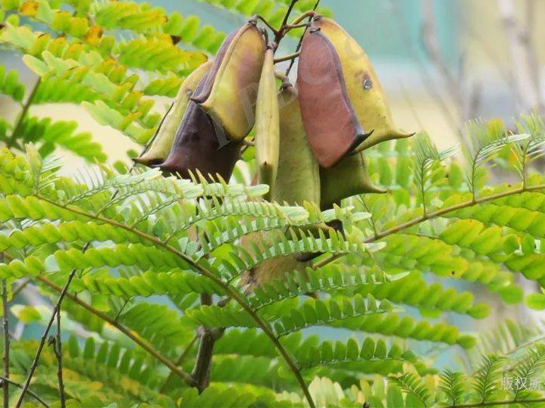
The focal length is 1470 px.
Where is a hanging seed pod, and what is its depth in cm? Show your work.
Pixel: (267, 123)
Edge pixels: (269, 48), (269, 197)
Size in pixels = 197 - 48 = 149 px
Physical size ≈ 7.6 cm
Distance = focal length · physical size / size in pixels = 1470 · 7.6 / 149 = 75.0 cm
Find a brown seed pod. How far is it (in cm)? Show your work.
Pixel: (326, 101)
Edge pixels: (311, 29), (338, 161)
Size in pixels = √((338 - 311)² + (161 - 29)²) = 135 px
Physical size ≈ 7.1 cm
Distance = focal length · physical size / size in pixels = 1470 · 7.1 / 135 = 77.3 cm
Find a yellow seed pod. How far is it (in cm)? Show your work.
Pixel: (361, 85)
Edge pixels: (330, 18), (386, 139)
Size in pixels = √((386 - 330)² + (139 - 18)²) = 133 px
Physical size ≈ 7.1 cm
Distance = focal length · physical size / size in pixels = 1470 · 7.1 / 133 = 78.5 cm
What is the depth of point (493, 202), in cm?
84.5
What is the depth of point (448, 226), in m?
0.873
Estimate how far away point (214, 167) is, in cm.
79.8
